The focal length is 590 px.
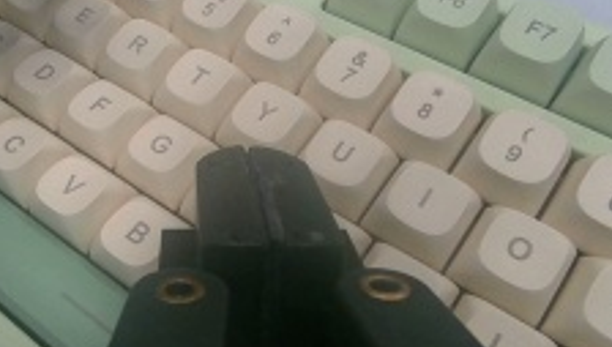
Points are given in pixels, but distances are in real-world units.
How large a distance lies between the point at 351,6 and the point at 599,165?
64 mm

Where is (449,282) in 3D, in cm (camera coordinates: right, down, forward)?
(2.6, 2.0, 11.4)

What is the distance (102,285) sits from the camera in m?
0.109

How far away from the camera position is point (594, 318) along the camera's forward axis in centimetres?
10.9

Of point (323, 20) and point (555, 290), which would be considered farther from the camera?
point (323, 20)

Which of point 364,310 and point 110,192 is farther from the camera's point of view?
point 110,192

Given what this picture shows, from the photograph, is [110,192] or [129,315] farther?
[110,192]

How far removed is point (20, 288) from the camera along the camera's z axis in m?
0.108

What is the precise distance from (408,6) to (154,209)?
76 millimetres

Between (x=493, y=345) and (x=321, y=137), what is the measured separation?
0.051 metres

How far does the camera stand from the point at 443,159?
12.6 centimetres

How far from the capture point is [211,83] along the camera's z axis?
0.436 feet

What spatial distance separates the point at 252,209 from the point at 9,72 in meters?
0.085

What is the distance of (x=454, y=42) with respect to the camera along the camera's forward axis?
0.457 feet

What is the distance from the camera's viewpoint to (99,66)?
140mm

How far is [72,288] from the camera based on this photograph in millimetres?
108

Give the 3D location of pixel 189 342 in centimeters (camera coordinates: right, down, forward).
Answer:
(-1.3, 1.8, 6.3)

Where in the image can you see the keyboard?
(501, 66)
